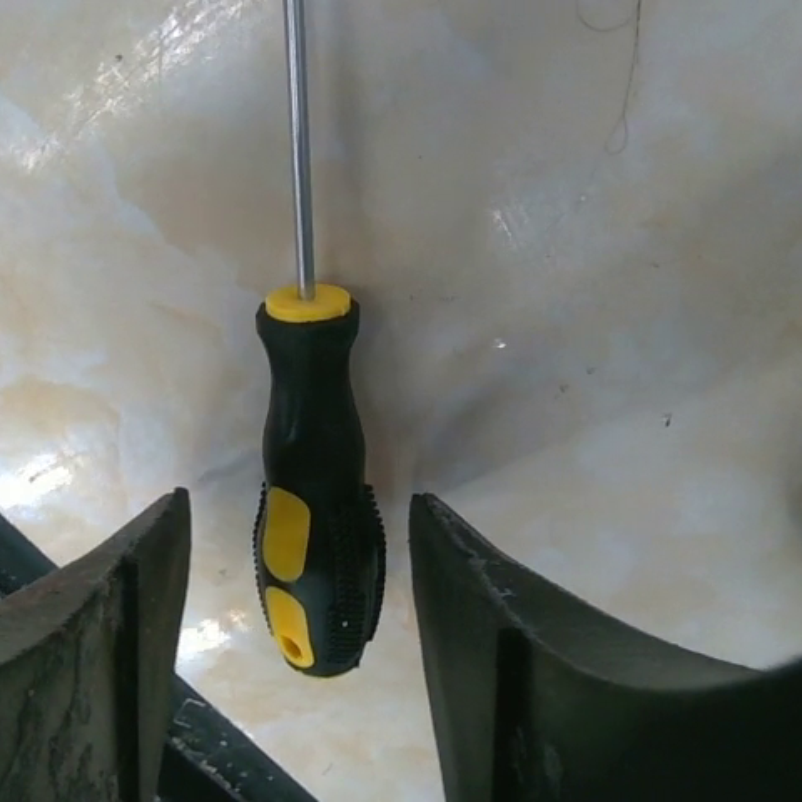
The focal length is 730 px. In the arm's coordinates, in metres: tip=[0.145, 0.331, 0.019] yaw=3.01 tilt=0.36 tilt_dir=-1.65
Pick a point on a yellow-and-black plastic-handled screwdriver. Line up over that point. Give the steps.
Yellow-and-black plastic-handled screwdriver: at (319, 542)
Going straight down, the gripper lands at: (299, 505)
Offset right in the image ≈ 0.005 m
Offset up in the image ≈ 0.002 m
Image right, in the arm's axes = (cos(yaw), sin(yaw)) = (cos(3.01), sin(3.01)) = (-0.991, 0.131)
Image up, in the arm's axes = (-sin(yaw), cos(yaw)) = (-0.131, -0.991)
Move = offset right × image right + offset up × image up = 0.005 × (-0.991, 0.131) + 0.002 × (-0.131, -0.991) = (-0.005, -0.001) m
Target = tip + move = (0.145, 0.331) + (-0.005, -0.001) = (0.140, 0.330) m
Length of the move = √((-0.005)² + (-0.001)²) = 0.005 m
Already lined up (within 0.02 m)? 0.005 < 0.02, so yes
